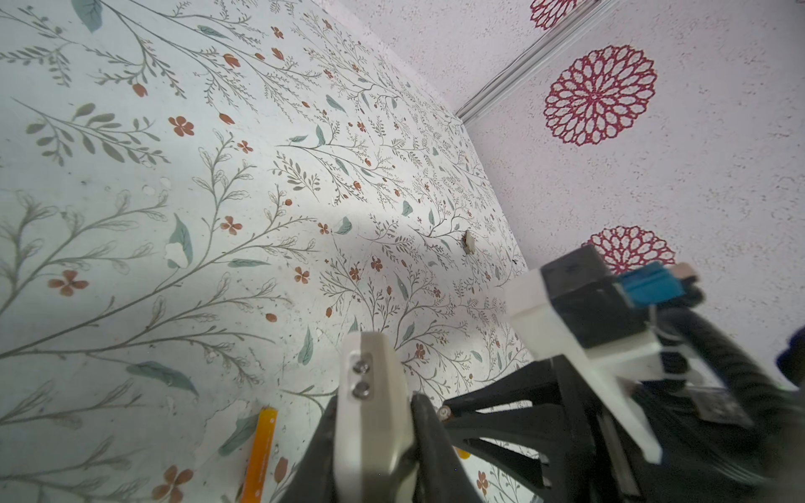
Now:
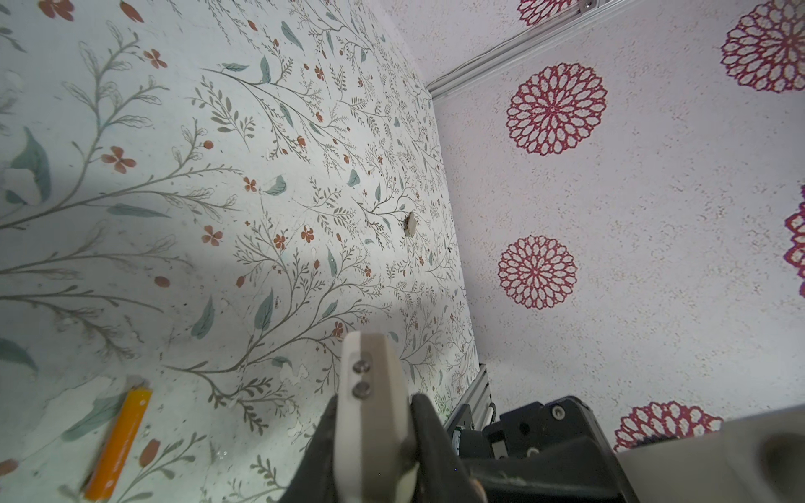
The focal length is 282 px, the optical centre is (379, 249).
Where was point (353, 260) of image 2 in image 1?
[421, 283]
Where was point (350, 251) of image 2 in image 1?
[417, 274]
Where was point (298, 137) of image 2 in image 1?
[354, 182]
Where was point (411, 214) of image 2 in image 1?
[467, 232]
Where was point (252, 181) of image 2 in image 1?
[324, 225]
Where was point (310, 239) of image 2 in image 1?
[379, 268]
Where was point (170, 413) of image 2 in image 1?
[291, 433]
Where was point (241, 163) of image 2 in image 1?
[314, 212]
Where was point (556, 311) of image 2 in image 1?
hidden
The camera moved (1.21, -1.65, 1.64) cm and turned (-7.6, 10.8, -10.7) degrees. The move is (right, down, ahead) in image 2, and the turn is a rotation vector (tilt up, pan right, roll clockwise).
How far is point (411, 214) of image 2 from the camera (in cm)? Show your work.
In image 1: (467, 232)
Lens distortion: small
Corrected for the turn = (467, 232) rotated by (7.6, -10.8, 10.7) degrees = (417, 207)
Shift in y = 207 - 214 = -7 px, too small to triangulate
Depth: about 51.1 cm
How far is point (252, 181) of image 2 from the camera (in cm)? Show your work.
In image 1: (324, 225)
Lens distortion: small
Corrected for the turn = (324, 225) rotated by (7.6, -10.8, 10.7) degrees = (274, 168)
Shift in x = 274 - 252 = 22 px
Pixels from centre = 274 - 379 = -105 px
Depth = (focal length * move right - pixels from centre * move ahead) / shift = (282 * 1.21 - (-105) * 1.64) / 22 = (341.22 - (-172.2)) / 22 = 513.42 / 22 = 23.3 cm
